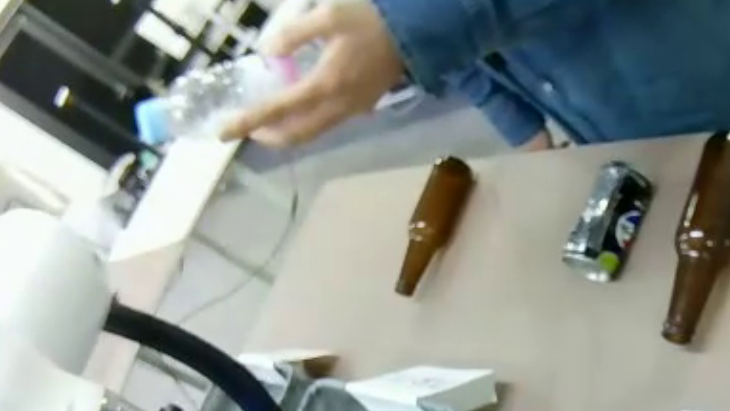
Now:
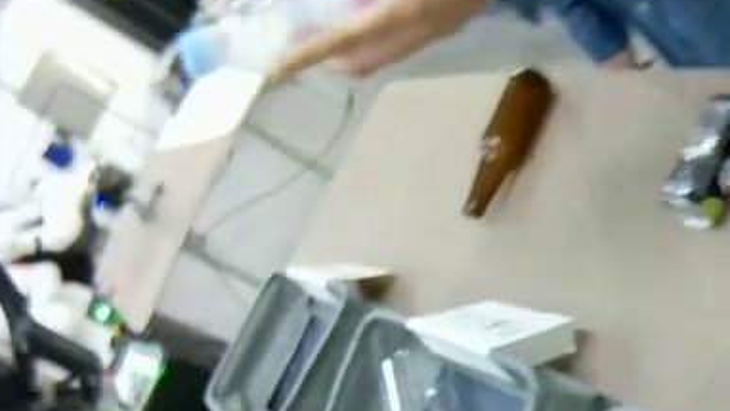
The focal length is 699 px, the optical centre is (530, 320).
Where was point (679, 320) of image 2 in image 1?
[585, 362]
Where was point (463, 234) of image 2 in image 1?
[396, 312]
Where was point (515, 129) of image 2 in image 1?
[439, 211]
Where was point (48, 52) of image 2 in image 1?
[2, 166]
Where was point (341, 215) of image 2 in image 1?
[287, 305]
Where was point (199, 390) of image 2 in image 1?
out of view
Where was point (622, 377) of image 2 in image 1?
out of view
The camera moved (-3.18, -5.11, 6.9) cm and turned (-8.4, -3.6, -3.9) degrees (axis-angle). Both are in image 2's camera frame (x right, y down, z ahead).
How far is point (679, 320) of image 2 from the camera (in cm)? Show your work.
Match in image 1: (585, 362)
Lens distortion: small
Without the rotation = (585, 362) rotated by (8.4, 3.6, 3.9) degrees = (630, 264)
Disparity in y = 264 − 320 = -56 px
Pixels from centre = 264 − 320 = -56 px
Depth = (focal length × move down − pixels from centre × move ahead) / disparity = (699 × (-5.11) − (-56) × 6.9) / (-56) = (-3571.89 − (-386.4)) / (-56) = -3185.49 / (-56) = 56.9 cm
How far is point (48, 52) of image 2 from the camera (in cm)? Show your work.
Match in image 1: (2, 166)
Lens distortion: too large to triangulate
Depth ≈ 435.5 cm
